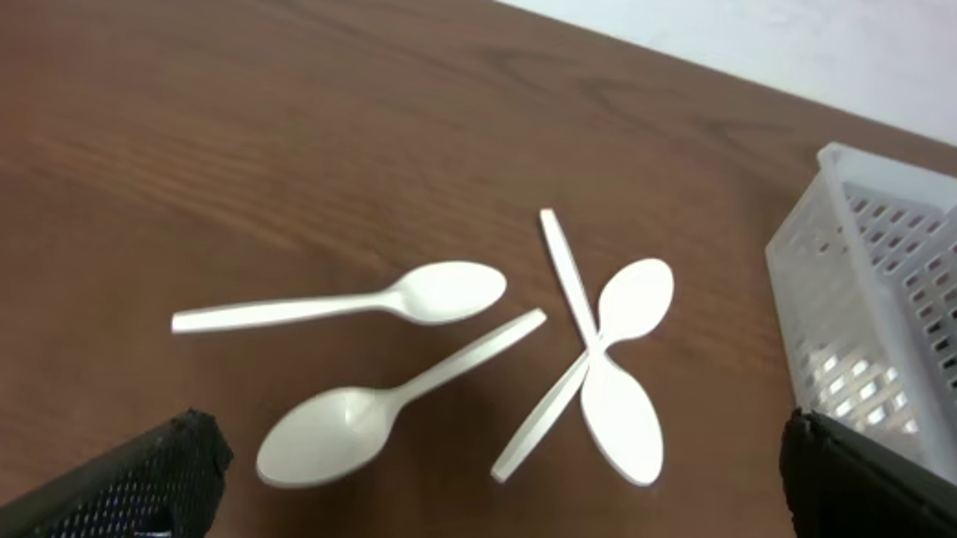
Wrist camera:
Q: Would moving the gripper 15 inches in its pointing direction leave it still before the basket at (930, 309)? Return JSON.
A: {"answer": false}
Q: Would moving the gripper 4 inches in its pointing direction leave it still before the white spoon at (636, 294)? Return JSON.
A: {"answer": true}
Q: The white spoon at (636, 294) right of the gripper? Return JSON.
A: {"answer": true}
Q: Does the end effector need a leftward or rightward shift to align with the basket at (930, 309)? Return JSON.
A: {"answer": "right"}
